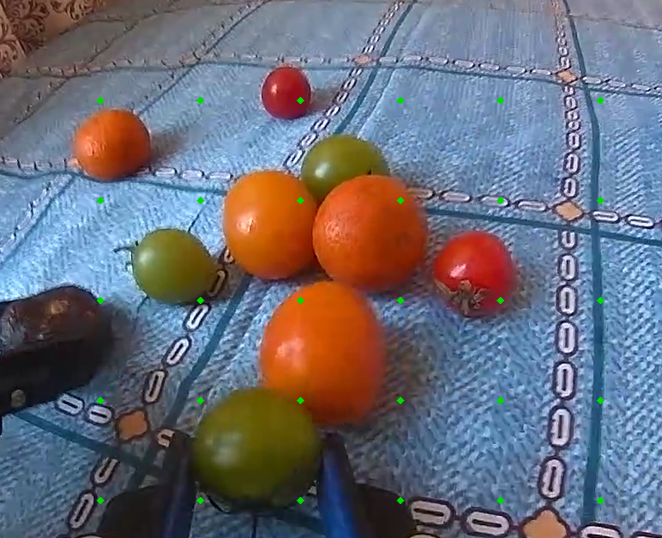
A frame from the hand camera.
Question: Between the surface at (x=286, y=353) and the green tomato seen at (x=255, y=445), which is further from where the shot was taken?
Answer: Farther: the surface at (x=286, y=353)

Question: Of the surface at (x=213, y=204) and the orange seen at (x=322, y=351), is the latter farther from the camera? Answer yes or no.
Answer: no

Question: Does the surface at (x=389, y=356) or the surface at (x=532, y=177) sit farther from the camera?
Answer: Looks like the surface at (x=532, y=177).

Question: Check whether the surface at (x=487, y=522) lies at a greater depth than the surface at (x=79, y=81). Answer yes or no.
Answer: no

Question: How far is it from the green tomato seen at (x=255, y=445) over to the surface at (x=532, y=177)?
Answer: Around 171 mm.

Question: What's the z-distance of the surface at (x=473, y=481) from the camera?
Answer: That's 130 mm.

